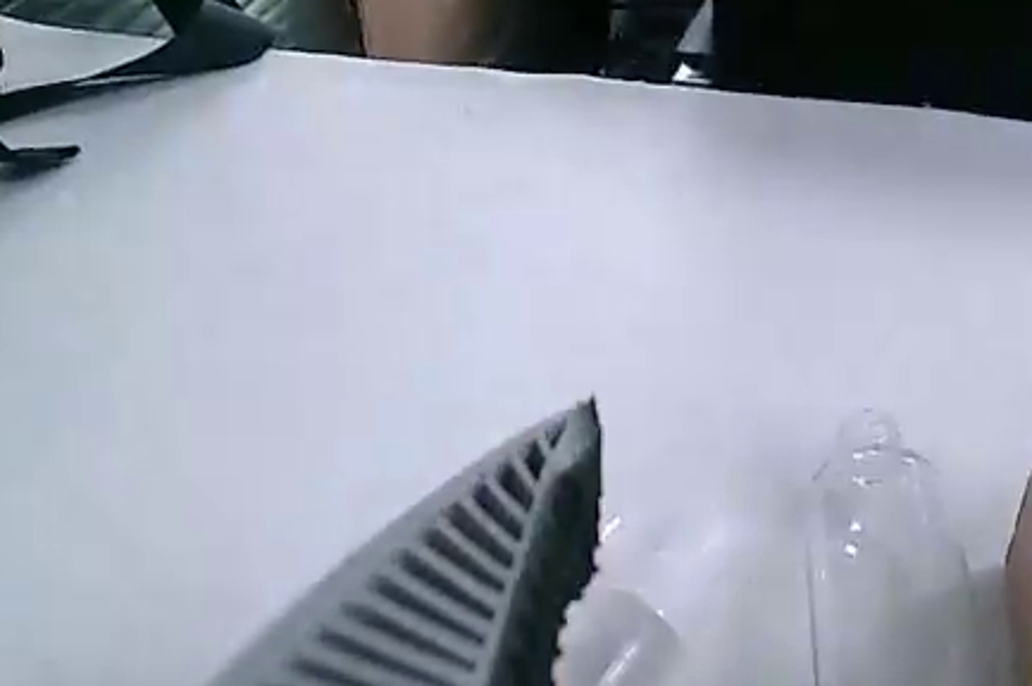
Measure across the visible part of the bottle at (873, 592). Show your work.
Actual span ≈ 4.2 cm
Opposite edges: (811, 596), (971, 588)
Apparent span = sqrt((971 - 811)^2 + (596 - 588)^2) = 160 px
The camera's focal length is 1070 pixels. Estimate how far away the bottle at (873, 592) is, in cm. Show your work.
Distance from the camera = focal length * actual span / apparent span = 1070 * 4.2 / 160 = 28.1 cm
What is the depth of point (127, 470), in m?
0.284
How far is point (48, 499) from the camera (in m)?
0.278
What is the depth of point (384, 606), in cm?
9.2
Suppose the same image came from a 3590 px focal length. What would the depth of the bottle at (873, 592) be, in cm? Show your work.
Distance from the camera = focal length * actual span / apparent span = 3590 * 4.2 / 160 = 94.2 cm
